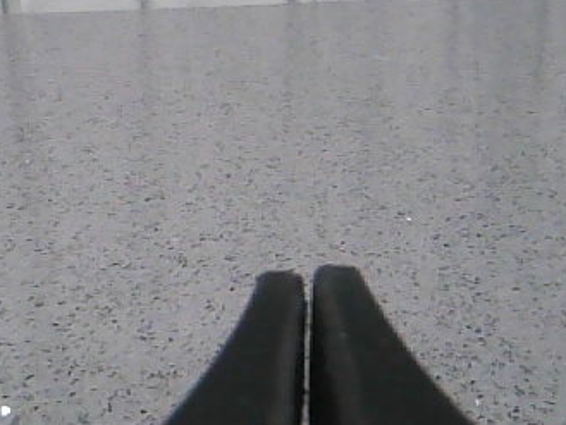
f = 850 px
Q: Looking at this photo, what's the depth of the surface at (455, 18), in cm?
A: 68.2 centimetres
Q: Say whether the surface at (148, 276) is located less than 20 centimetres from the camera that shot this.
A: no
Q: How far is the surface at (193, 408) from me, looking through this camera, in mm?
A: 84 millimetres
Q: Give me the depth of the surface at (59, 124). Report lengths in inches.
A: 19.6 inches
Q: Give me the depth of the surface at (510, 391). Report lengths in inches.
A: 11.2 inches
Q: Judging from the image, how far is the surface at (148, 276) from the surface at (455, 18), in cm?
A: 42.7 centimetres
